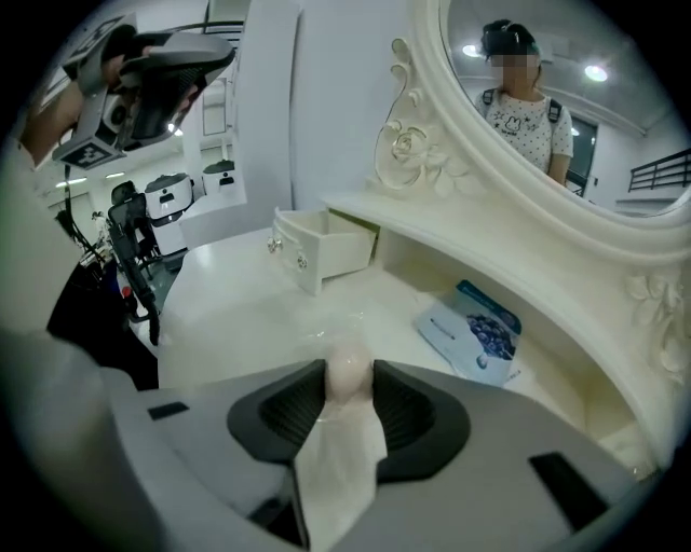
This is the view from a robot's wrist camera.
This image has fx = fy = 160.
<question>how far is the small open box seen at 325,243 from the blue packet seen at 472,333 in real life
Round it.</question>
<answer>21 centimeters</answer>
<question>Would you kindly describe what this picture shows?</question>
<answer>A gripper holds a pale, translucent item over a white vanity table with an ornate mirror, while a person is reflected in the glass and a second gripper-like device is held up at the upper left.</answer>
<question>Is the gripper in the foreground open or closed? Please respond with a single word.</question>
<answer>Closed</answer>
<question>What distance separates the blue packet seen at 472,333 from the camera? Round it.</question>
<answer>16 centimeters</answer>
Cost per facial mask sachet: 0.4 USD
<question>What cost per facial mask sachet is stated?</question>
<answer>The stated cost is 0.4 USD per facial mask sachet.</answer>
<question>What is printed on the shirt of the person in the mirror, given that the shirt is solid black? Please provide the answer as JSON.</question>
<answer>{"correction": "The shirt is not solid black; it is white.", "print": "dark patterns, including a star shape"}</answer>
